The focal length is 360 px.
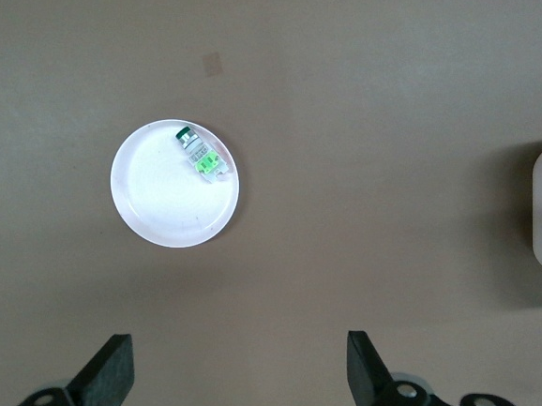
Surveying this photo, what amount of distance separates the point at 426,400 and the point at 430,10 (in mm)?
536

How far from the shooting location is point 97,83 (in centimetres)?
51.3

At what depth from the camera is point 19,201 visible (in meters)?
0.542

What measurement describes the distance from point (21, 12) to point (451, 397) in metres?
0.876

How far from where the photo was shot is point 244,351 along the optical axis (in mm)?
584

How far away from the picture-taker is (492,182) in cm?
53.7

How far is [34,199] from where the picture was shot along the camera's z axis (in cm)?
54.2

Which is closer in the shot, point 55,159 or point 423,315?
point 55,159

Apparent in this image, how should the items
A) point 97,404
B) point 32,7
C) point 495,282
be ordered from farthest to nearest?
point 495,282 > point 32,7 > point 97,404

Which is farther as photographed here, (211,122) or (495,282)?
(495,282)

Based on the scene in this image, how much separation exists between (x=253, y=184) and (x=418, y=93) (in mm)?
268

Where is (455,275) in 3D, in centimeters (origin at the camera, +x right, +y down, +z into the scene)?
(28.4, 11.1, 56.1)

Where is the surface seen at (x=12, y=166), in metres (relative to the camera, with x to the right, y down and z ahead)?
(-0.387, -0.055, 0.533)

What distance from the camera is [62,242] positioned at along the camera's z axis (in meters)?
0.554

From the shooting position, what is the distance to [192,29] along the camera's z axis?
19.67 inches

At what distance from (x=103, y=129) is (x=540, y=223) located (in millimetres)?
645

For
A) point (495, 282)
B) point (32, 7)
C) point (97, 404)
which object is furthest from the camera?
point (495, 282)

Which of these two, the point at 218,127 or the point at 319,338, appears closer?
the point at 218,127

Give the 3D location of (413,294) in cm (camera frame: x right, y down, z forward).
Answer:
(22.1, 14.3, 56.7)

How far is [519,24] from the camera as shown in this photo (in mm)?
499

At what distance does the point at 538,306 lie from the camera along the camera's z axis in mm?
569

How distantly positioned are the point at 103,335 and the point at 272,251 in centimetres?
30.8

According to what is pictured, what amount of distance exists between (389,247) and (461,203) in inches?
4.89
